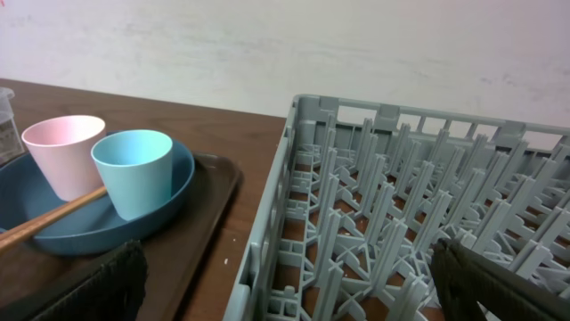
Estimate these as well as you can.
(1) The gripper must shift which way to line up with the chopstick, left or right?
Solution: Left
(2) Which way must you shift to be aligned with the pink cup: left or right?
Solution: Left
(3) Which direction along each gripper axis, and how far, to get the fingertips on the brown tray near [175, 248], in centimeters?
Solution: 11 centimetres to the left; 14 centimetres down; 16 centimetres forward
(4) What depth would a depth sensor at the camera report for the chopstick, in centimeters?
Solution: 23 centimetres
